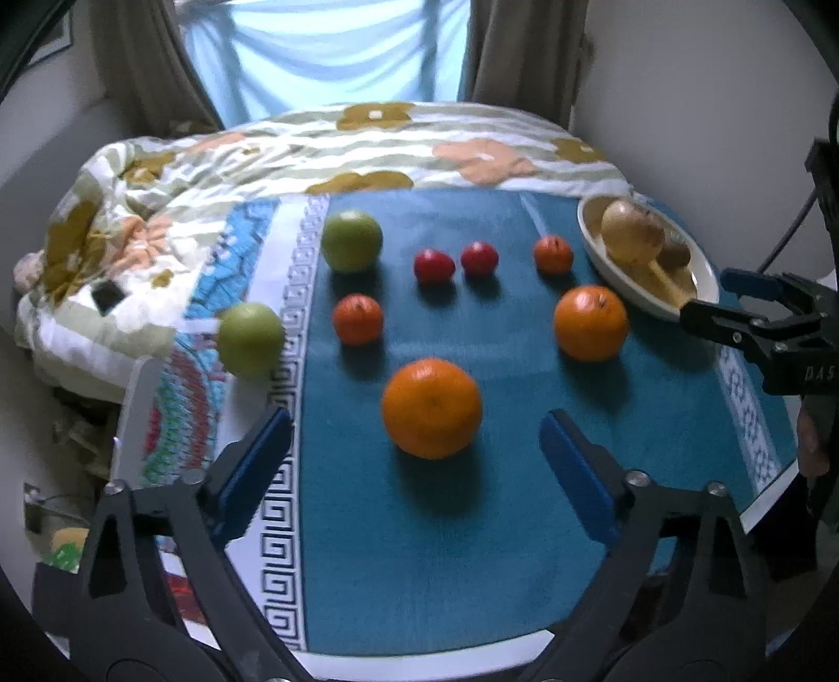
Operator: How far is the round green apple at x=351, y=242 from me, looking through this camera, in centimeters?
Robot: Close to 25.1 centimeters.
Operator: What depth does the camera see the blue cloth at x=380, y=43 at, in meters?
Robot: Roughly 1.049 meters from the viewpoint.
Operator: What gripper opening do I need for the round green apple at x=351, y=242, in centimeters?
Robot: I'd estimate 5.0 centimeters.
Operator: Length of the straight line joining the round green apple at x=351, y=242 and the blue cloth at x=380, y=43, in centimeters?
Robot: About 143.3 centimeters apart.
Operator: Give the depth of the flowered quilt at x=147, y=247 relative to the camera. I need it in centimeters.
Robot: It's 59.7 centimeters away.
